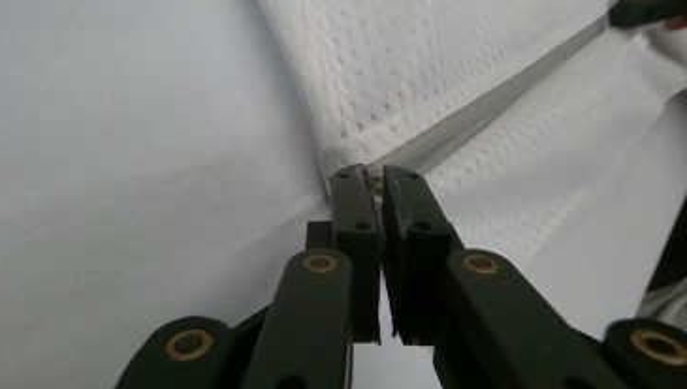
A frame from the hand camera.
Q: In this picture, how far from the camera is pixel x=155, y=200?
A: 0.107 m.
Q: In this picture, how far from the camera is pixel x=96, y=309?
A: 0.097 m.
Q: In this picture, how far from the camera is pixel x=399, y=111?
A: 0.162 m.
